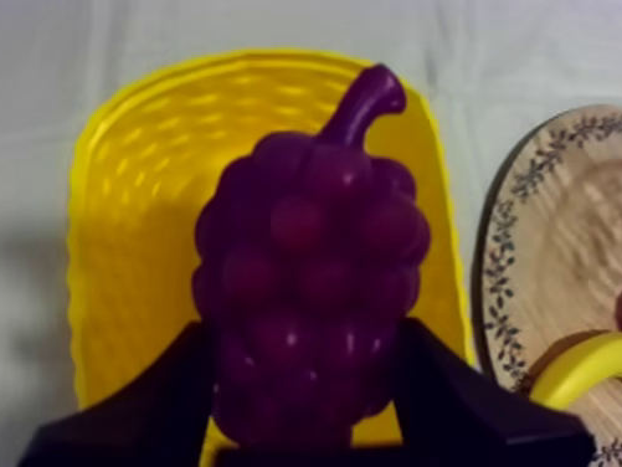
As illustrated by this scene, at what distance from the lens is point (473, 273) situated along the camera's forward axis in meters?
0.344

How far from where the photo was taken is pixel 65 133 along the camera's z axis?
34.2cm

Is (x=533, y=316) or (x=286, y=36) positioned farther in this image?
(x=286, y=36)

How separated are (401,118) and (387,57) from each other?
13.4 centimetres

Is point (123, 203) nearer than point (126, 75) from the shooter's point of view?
Yes

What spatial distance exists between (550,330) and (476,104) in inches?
7.53

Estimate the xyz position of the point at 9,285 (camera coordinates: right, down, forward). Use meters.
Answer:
(-0.233, 0.040, 0.317)

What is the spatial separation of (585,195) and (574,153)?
3.7 cm

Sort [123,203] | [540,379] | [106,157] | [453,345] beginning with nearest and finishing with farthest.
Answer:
1. [453,345]
2. [106,157]
3. [123,203]
4. [540,379]

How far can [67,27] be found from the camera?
1.180 ft

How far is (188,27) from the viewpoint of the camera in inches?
14.42

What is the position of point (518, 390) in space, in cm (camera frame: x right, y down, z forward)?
(15.5, 11.6, 31.9)

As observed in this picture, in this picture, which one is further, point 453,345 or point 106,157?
point 106,157

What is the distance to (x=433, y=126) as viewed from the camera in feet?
0.787

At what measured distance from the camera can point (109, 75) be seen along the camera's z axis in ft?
1.160

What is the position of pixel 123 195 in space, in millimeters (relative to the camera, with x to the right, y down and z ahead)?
(-115, -24, 280)

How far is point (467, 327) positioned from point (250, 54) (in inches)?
7.10

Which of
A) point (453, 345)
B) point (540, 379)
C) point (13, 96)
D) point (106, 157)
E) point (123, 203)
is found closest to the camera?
point (453, 345)

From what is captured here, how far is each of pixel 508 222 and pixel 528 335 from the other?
87 millimetres

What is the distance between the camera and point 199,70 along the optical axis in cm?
24.4

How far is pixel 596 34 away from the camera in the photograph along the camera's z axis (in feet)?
1.309

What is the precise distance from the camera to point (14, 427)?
0.977 feet

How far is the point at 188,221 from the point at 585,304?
12.55 inches
